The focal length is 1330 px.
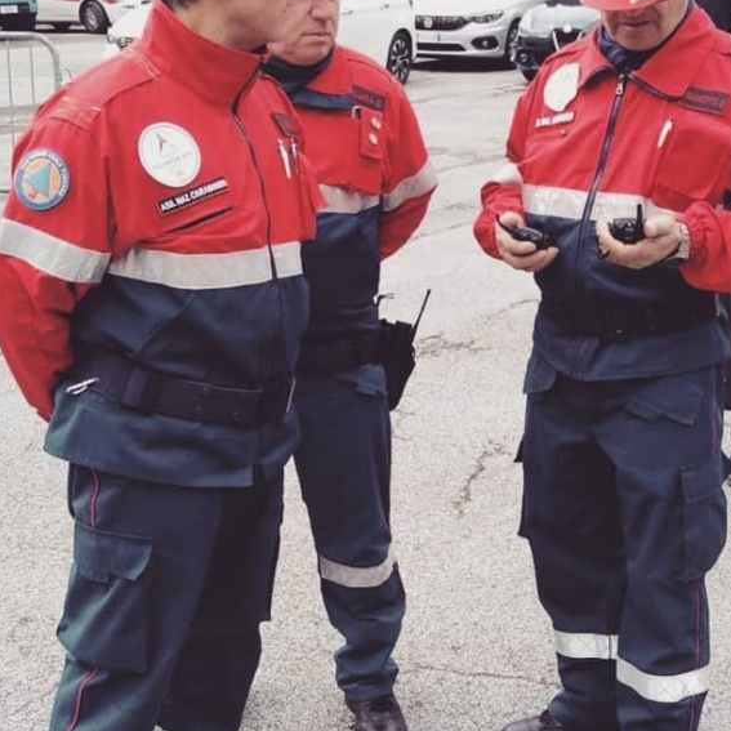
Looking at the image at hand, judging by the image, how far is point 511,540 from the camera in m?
4.34

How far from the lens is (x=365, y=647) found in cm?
325

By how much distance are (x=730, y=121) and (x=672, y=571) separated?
0.95m

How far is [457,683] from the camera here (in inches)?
138

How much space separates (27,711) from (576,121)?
1.97m

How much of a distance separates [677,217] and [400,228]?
815mm

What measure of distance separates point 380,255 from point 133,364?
3.27 feet

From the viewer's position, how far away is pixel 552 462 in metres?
2.96

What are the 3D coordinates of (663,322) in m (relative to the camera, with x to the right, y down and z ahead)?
(0.63, -0.09, 2.78)

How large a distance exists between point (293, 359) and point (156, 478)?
14.2 inches

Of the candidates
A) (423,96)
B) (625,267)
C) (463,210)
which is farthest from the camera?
(423,96)

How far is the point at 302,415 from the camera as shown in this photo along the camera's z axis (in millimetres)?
3068

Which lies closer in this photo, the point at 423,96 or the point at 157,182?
the point at 157,182

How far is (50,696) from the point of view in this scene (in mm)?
3423

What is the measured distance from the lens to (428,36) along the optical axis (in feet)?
58.5

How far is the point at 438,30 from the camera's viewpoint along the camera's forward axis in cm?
1778

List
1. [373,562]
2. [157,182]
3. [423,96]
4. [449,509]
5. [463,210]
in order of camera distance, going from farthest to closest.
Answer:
[423,96]
[463,210]
[449,509]
[373,562]
[157,182]

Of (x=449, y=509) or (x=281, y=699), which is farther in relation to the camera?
(x=449, y=509)

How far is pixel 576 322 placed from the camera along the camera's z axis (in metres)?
2.84

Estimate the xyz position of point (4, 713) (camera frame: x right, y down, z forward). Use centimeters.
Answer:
(-89, 86, 335)

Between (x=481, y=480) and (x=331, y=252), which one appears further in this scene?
(x=481, y=480)

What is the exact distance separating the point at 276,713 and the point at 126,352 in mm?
1405

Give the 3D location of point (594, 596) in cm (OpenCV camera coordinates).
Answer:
(53, 53, 306)
